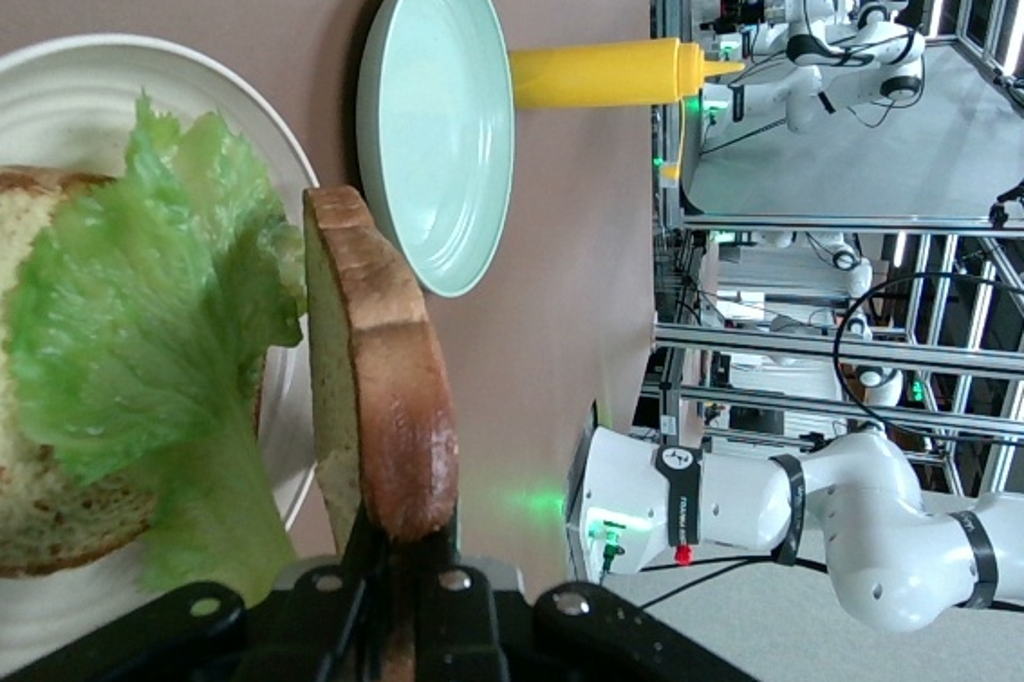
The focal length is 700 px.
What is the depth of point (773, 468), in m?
0.852
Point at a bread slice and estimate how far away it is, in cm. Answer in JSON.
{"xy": [383, 408], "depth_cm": 13.4}
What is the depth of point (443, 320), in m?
0.483
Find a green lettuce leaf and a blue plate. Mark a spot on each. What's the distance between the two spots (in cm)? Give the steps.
Green lettuce leaf: pixel (154, 294), depth: about 18.4 cm
Blue plate: pixel (436, 101), depth: about 44.0 cm
Difference in the image plane: about 12.9 cm
Depth difference = 44.0 - 18.4 = 25.6 cm
Total distance = sqrt(difference in the image plane^2 + depth difference^2) = sqrt(12.9^2 + 25.6^2) = 28.7 cm
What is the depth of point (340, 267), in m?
0.161
